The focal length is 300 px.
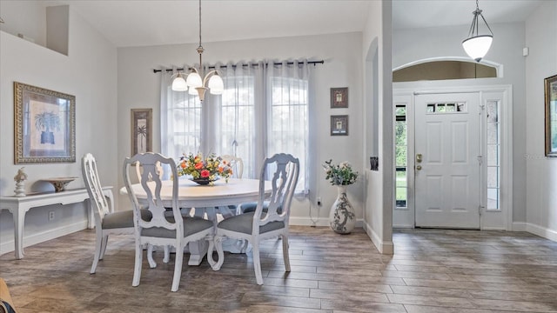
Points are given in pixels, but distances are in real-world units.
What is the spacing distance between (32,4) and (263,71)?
3.08m

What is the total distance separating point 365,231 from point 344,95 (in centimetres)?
193

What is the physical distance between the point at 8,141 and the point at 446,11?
17.6 ft

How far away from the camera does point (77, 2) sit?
158 inches

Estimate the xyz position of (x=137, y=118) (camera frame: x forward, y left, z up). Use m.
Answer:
(4.88, 2.28, 0.61)

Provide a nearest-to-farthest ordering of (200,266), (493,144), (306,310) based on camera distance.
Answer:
(306,310)
(200,266)
(493,144)

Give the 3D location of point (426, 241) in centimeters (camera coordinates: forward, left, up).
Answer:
(359, -176, -101)

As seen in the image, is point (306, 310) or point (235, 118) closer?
point (306, 310)

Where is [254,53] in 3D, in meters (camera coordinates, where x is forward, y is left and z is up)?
(4.59, 0.36, 1.56)

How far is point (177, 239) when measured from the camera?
7.49ft

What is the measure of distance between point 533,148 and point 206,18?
4.68 meters

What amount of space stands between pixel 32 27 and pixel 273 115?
3.33 m

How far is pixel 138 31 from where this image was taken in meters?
4.58

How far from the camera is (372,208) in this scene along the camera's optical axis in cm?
378

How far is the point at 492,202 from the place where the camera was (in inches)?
165

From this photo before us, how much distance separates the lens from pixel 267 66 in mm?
4484

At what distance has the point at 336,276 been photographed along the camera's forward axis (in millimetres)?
2545

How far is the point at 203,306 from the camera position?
205 cm

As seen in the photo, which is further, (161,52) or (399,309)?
(161,52)

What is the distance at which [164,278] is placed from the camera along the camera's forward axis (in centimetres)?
253

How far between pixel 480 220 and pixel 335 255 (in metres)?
2.47

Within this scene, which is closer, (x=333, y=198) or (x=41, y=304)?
(x=41, y=304)

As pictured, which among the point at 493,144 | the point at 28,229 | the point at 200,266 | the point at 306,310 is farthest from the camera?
the point at 493,144
